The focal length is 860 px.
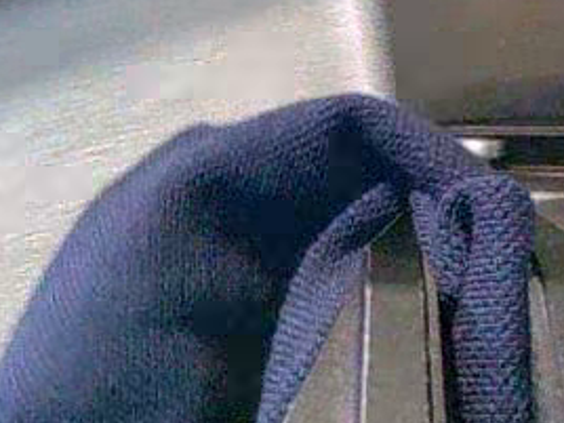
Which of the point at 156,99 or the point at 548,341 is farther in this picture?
the point at 156,99

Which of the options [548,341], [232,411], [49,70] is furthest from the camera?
[49,70]

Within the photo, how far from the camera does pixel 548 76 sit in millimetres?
440

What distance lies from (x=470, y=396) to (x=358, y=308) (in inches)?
0.53

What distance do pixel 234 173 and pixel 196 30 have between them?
20.89 inches

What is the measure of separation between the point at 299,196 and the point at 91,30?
0.48 metres

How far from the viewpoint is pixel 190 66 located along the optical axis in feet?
2.01

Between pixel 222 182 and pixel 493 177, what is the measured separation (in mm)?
32

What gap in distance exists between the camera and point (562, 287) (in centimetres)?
8.4

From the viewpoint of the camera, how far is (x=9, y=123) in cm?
52.1

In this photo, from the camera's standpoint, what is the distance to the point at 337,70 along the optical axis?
2.329ft

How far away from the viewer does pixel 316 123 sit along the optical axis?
0.330 feet

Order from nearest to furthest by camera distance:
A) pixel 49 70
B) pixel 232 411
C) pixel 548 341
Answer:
1. pixel 548 341
2. pixel 232 411
3. pixel 49 70

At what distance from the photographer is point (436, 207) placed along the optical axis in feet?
0.32

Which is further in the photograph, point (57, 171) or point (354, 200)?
point (57, 171)

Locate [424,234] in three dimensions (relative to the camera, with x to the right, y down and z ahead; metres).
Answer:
(0.016, 0.002, 0.095)

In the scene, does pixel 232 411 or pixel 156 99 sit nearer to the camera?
pixel 232 411

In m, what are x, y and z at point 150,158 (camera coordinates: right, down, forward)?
(-0.017, -0.007, 0.113)

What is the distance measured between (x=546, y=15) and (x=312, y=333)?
0.37m

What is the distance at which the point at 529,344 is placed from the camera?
0.08m

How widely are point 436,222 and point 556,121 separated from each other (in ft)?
1.25

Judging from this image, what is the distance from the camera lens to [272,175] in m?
0.10

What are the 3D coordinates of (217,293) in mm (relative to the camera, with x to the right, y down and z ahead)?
(-7, 10, 104)
